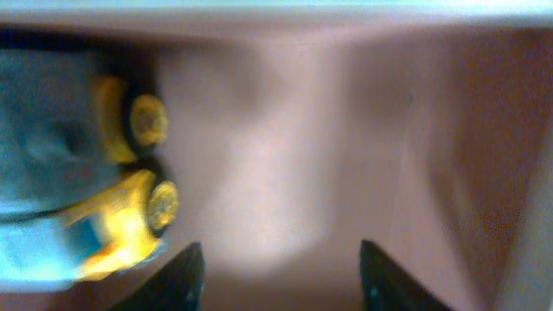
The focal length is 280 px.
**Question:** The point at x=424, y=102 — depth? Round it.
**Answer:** 0.13 metres

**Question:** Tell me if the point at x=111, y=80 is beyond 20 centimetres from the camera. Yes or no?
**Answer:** no

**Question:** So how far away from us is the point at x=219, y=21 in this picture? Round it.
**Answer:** 0.13 metres

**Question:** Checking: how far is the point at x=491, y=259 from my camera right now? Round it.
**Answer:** 0.16 metres

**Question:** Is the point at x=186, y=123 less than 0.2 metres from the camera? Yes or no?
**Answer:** yes

